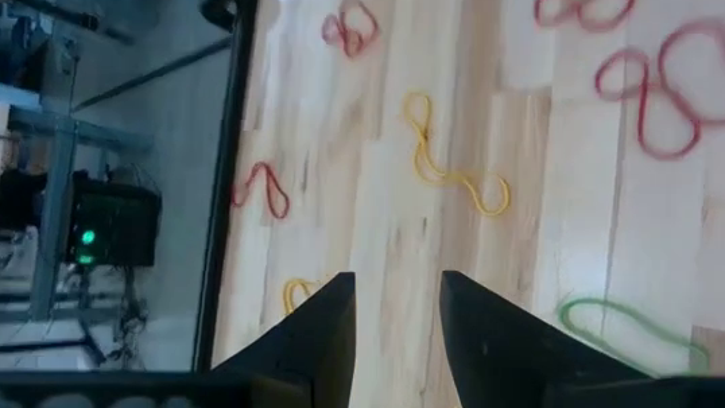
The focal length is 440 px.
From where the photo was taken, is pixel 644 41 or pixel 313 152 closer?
pixel 644 41

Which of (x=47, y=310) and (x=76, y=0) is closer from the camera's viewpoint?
(x=47, y=310)

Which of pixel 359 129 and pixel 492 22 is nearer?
pixel 492 22

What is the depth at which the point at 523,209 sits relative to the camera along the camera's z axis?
0.306 metres

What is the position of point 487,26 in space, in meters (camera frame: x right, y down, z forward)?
(0.098, -0.140, 0.347)

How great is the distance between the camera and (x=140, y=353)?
2804 mm

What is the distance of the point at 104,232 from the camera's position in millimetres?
2674

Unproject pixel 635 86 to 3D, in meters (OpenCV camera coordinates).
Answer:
(0.168, -0.072, 0.269)

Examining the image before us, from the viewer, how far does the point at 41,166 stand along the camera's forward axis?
2.775 metres

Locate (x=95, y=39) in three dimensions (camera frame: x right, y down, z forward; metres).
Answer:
(-2.464, -1.512, 4.012)

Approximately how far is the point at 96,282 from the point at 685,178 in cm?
356.1

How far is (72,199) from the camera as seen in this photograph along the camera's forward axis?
8.475 feet

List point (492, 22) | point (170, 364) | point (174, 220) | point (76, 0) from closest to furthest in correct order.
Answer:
point (492, 22), point (170, 364), point (174, 220), point (76, 0)

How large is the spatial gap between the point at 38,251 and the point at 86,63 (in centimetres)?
259.8

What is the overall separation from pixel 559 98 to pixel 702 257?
0.130 m

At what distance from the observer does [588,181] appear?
11.01 inches

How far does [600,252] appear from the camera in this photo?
0.882ft

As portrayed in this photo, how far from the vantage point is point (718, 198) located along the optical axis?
233mm

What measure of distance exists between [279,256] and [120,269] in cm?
304.1

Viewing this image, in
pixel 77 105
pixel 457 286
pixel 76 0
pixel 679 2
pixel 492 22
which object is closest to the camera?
pixel 457 286

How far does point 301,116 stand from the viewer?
497 mm

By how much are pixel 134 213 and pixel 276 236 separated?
8.718ft

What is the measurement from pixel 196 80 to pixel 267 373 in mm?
2983
